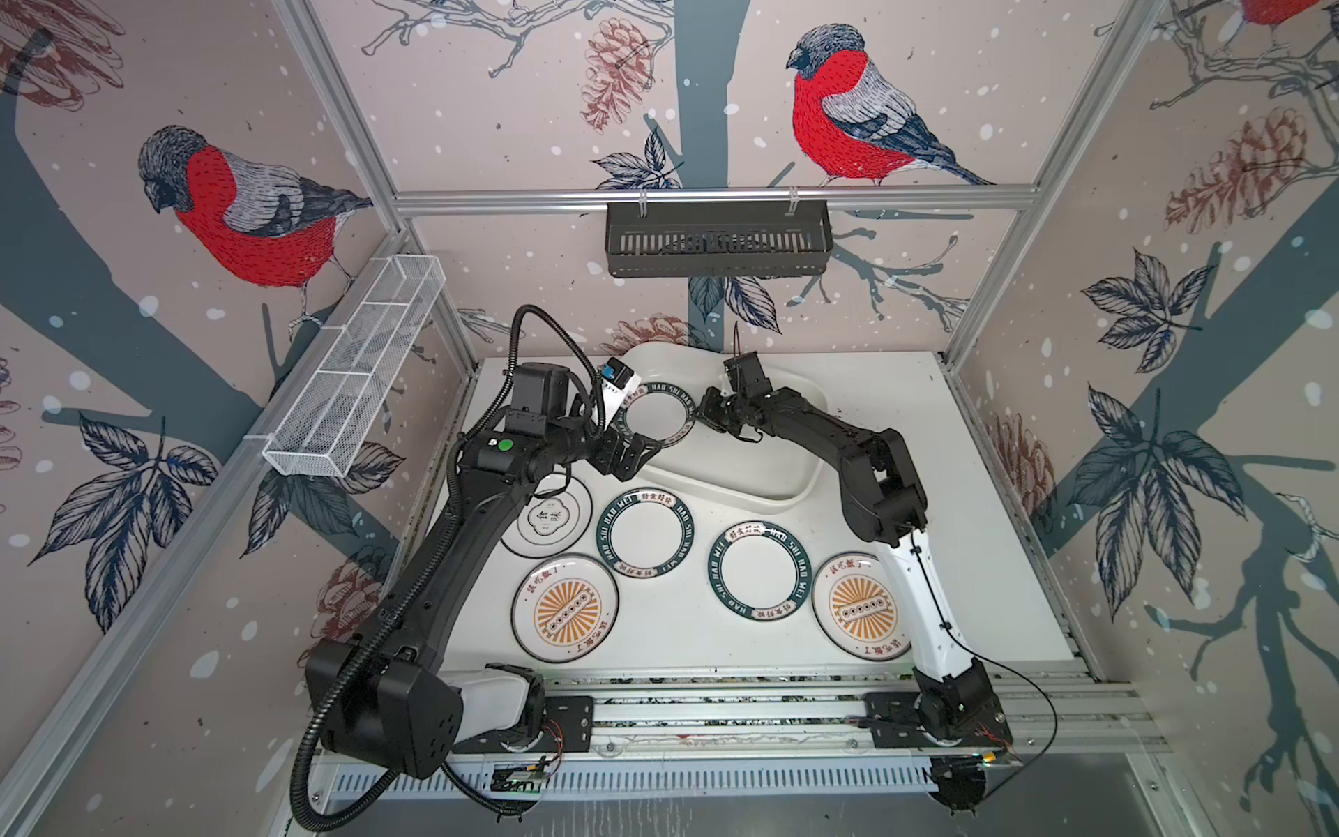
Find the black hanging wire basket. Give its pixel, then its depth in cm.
(671, 238), 108.0 cm
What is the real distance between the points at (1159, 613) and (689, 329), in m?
0.959
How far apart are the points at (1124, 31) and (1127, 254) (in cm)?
32.5
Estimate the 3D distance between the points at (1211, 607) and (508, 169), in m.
1.237
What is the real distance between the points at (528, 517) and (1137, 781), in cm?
101.4
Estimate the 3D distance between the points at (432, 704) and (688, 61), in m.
0.913
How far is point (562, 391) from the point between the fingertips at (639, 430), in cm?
18.9
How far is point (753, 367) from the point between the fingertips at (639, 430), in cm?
24.3
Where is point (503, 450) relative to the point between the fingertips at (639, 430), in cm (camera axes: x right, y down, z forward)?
-12.3, 1.0, -23.5
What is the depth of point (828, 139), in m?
0.898
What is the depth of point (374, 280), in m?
0.867
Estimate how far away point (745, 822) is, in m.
0.687
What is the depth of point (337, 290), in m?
0.848
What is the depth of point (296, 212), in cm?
75.7
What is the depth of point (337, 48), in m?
0.775
